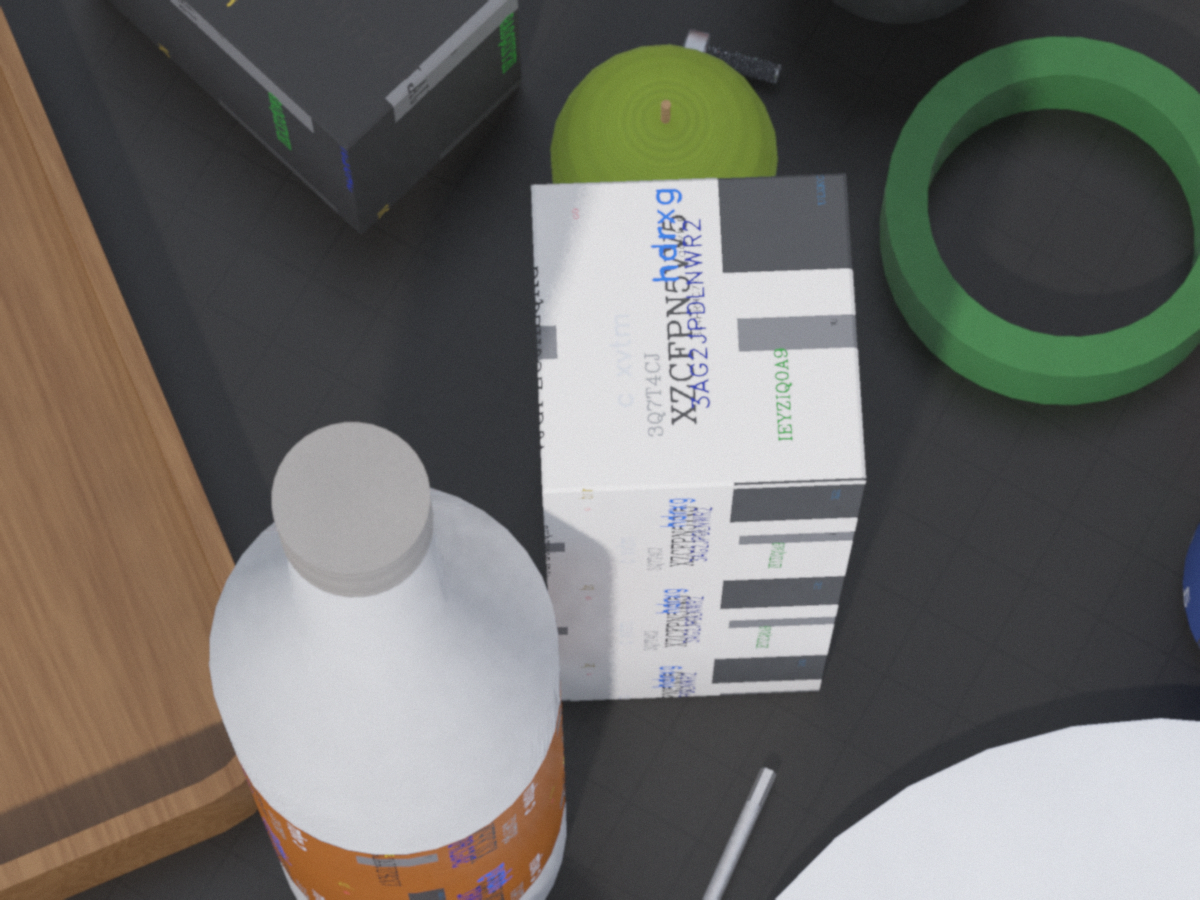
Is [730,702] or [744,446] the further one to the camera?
[730,702]

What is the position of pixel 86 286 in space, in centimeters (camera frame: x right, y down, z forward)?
(-14.1, -4.5, 105.8)

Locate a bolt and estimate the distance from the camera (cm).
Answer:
(733,59), 107.3 cm

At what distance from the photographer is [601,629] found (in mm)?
955

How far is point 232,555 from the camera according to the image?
103.8 centimetres

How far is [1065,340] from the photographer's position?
103.1cm

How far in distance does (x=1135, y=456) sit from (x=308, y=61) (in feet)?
0.812

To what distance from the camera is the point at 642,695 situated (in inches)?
40.27

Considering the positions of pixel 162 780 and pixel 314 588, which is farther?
pixel 162 780

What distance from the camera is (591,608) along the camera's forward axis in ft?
3.071

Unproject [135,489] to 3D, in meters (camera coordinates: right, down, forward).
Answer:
(-0.125, 0.011, 1.040)

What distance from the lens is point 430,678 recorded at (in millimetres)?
795

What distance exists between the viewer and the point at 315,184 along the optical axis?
1.061 m

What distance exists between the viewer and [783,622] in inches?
37.64

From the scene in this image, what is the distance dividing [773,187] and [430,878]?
179 millimetres

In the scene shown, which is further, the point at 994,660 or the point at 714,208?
the point at 994,660

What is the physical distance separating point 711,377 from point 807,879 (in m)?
0.194

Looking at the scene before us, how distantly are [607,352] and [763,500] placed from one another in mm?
48
